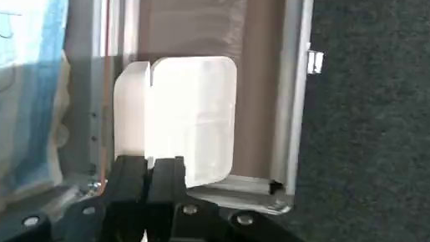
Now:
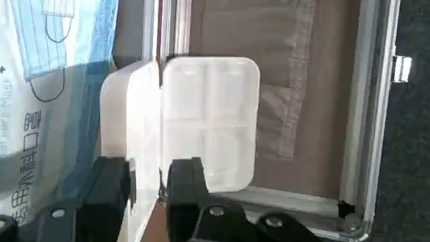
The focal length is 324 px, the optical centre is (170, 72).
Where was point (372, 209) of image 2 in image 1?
[293, 185]
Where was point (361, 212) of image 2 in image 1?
[285, 187]
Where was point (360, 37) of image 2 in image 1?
[284, 34]
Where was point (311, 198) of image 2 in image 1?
[247, 179]
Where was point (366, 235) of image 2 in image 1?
[289, 207]
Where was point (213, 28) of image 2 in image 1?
[159, 27]
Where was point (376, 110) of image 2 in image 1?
[295, 98]
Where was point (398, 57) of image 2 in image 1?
[311, 52]
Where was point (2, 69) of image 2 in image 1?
out of view
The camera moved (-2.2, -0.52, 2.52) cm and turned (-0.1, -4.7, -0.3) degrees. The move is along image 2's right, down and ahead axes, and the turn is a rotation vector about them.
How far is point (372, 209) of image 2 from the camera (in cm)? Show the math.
Same point in image 1: (293, 185)
Lens distortion: small
With the camera's turn undone = (293, 185) rotated by (0.1, 4.7, 0.3) degrees = (324, 189)
Parallax in x = 324 - 372 = -48 px
Pixels from centre = 324 - 170 = 154 px
Depth = (focal length * move right - pixels from centre * move ahead) / parallax = (324 * (-2.2) - 154 * 2.52) / (-48) = (-712.8 - 388.08) / (-48) = -1100.88 / (-48) = 22.9 cm
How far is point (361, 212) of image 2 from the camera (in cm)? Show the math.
Same point in image 1: (285, 187)
Lens distortion: small
With the camera's turn undone = (285, 187) rotated by (0.1, 4.7, 0.3) degrees = (315, 191)
Parallax in x = 315 - 361 = -46 px
Pixels from centre = 315 - 170 = 145 px
Depth = (focal length * move right - pixels from centre * move ahead) / parallax = (324 * (-2.2) - 145 * 2.52) / (-46) = (-712.8 - 365.4) / (-46) = -1078.2 / (-46) = 23.4 cm
